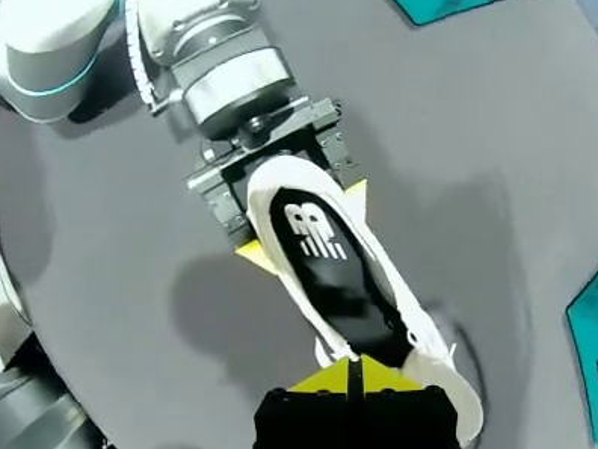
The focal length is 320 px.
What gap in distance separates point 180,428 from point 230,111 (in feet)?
1.148

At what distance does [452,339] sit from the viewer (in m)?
0.302

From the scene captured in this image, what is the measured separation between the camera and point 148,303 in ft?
1.010

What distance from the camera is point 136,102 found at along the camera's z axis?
0.306m

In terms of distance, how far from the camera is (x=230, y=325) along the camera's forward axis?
30.6 centimetres

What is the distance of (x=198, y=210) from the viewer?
1.003 feet

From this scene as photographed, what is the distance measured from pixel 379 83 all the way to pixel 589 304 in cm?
37.2

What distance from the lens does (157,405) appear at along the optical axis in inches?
12.17

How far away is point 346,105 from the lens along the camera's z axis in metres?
0.302

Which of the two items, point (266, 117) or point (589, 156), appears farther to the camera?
point (589, 156)

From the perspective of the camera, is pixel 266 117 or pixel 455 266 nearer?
pixel 266 117

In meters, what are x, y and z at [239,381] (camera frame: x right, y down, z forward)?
(-0.069, 0.163, 0.307)

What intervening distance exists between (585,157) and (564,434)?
0.444 meters

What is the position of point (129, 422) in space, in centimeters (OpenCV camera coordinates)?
(-23.1, 24.2, 31.0)

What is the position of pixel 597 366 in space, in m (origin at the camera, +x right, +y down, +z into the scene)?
(0.387, 0.189, 0.252)

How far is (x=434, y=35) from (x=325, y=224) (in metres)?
0.256

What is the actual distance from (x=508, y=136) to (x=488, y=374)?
0.284 m

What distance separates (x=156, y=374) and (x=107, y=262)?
0.436 feet

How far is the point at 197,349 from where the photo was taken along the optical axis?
0.307m

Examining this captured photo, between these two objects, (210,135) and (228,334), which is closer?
(210,135)

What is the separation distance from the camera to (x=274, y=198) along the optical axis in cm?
26.3
